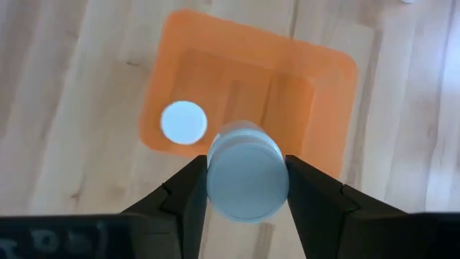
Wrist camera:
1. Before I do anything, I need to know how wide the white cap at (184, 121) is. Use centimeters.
Best guess: 3.8 centimeters.
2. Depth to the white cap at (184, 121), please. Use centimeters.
I'd estimate 19.5 centimeters.
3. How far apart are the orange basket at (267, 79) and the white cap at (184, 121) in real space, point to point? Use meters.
The distance is about 0.130 meters.
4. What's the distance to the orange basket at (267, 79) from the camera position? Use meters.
Around 0.279 meters.
